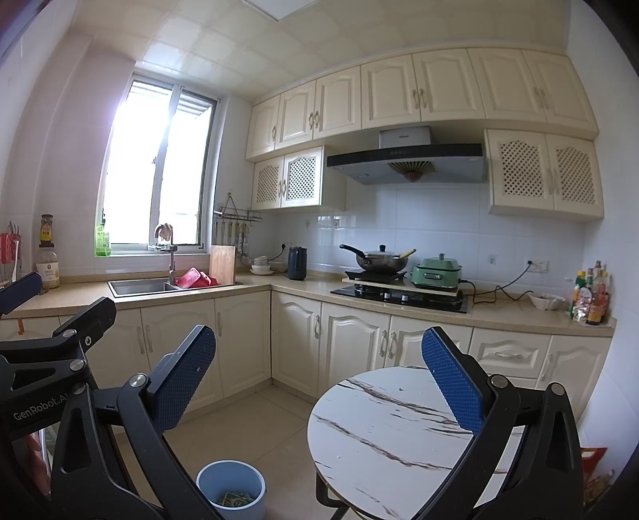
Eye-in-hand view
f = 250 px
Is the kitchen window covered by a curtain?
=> No, the window is not covered by a curtain.
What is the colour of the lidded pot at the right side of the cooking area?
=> The lidded pot is green.
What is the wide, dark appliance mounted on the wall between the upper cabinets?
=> It is a range hood.
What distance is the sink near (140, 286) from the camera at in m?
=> 1.17 metres
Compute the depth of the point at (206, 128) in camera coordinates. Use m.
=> 1.79 metres
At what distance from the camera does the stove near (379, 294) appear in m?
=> 1.32 metres
